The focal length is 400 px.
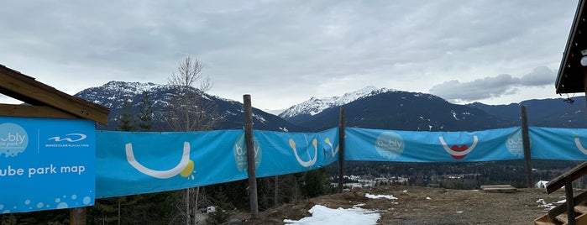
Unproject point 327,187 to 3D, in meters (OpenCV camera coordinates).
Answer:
(3.42, 7.48, 39.59)

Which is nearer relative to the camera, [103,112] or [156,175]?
[103,112]

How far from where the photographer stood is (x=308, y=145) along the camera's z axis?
1088 cm

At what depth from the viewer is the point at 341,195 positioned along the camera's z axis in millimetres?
10625

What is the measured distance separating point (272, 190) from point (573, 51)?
2867cm

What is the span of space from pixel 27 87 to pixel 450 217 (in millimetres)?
7377

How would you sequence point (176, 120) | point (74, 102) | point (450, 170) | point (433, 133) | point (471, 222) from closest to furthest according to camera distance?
point (74, 102)
point (471, 222)
point (433, 133)
point (176, 120)
point (450, 170)

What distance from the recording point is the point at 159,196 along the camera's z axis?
27828 mm

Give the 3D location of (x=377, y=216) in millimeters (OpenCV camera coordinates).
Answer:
(1727, 2133, 8188)

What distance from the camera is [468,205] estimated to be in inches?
364

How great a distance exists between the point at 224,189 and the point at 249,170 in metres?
30.3

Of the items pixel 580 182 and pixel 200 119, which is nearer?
pixel 580 182

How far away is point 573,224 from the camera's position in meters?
5.48

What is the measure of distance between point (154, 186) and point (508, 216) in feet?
21.7

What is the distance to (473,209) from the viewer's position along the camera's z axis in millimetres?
8695

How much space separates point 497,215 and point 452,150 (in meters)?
4.72

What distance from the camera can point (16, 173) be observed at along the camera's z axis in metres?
4.04

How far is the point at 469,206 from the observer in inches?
356

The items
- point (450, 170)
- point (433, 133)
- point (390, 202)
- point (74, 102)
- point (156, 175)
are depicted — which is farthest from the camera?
point (450, 170)

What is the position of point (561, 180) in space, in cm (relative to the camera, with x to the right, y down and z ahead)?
(379, 96, 562)

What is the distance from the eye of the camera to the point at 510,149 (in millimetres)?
11953

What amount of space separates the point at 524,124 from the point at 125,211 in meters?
24.2

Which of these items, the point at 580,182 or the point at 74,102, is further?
the point at 580,182
